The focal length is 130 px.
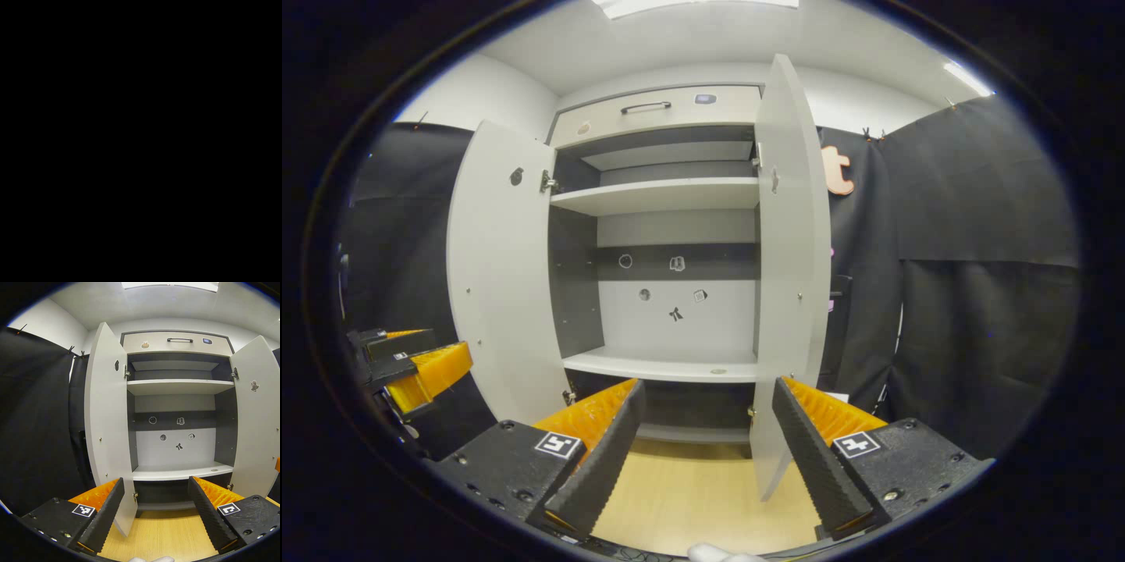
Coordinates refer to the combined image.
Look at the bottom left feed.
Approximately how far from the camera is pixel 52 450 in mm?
701

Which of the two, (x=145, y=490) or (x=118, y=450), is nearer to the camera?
(x=118, y=450)

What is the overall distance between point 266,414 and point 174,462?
59.3 centimetres

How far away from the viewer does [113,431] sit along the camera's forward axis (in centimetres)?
33.3

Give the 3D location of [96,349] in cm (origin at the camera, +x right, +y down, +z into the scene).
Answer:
(-9.7, -17.1, 21.9)

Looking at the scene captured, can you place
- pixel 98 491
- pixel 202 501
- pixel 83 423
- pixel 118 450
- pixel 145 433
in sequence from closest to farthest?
pixel 202 501 → pixel 98 491 → pixel 118 450 → pixel 145 433 → pixel 83 423

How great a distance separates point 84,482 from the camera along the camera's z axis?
2.938ft

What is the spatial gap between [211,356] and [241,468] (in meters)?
0.546

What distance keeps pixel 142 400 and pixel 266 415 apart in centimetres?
60.6

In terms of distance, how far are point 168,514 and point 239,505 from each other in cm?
73.7

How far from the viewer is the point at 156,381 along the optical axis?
436 millimetres

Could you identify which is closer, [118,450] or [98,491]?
[98,491]

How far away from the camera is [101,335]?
223mm

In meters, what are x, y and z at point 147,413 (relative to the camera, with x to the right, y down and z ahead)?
(0.040, -0.054, 0.718)

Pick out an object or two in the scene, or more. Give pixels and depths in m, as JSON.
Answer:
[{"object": "dark handle", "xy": [180, 340], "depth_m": 0.414}, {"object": "shoe cabinet", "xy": [179, 387], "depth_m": 0.504}]

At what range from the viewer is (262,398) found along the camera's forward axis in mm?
239

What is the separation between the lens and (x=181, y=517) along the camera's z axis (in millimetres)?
495

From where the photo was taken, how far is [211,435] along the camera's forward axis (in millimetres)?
676
